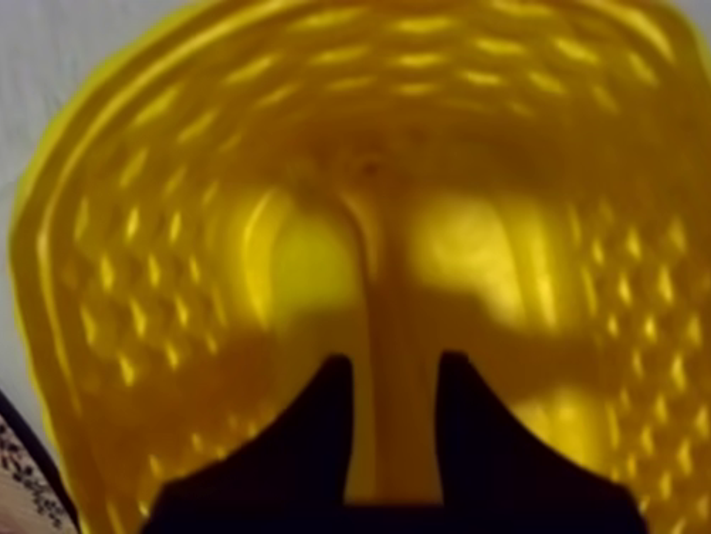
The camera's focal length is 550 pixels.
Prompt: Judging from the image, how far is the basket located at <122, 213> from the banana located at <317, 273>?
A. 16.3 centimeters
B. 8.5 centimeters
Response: B

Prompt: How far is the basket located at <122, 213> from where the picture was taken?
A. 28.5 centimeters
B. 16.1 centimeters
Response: B

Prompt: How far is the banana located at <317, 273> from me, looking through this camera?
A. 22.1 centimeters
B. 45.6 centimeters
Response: A

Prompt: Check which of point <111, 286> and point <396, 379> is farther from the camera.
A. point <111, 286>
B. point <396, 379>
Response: B

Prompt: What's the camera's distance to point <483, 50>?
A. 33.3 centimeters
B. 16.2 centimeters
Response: B

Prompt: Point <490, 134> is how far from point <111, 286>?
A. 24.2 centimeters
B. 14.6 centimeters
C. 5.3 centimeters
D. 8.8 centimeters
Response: B

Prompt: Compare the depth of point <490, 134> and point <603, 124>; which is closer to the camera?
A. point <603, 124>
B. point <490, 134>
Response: A

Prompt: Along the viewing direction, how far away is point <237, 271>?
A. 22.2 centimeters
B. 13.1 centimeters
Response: A

